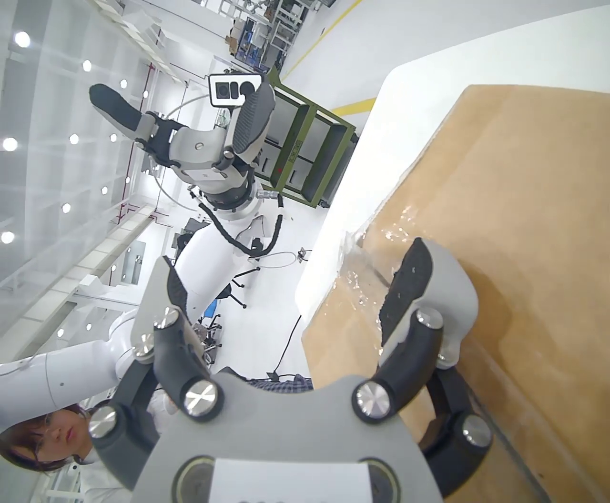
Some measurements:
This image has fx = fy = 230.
Is the distance from the camera to the point at x=152, y=329 greater than the distance to the point at x=428, y=206?
no
The point at x=470, y=402 or the point at x=459, y=127: which one is nearer the camera?
That's the point at x=470, y=402.
How far back from the lens is the point at x=527, y=202? (Unit: millimetres)
I'd estimate 82 millimetres.
I'd like the distance from the camera to the point at x=443, y=347. (Unit: millimetres)
It's 75 millimetres away.
Depth estimate for the point at x=402, y=305, please. (Unit: millimetres)
Its depth is about 84 millimetres.
If you measured straight from the point at x=527, y=202 to the point at x=443, y=347 with a ruler, what would you get? (Unit: millimetres)
Close to 67 millimetres.
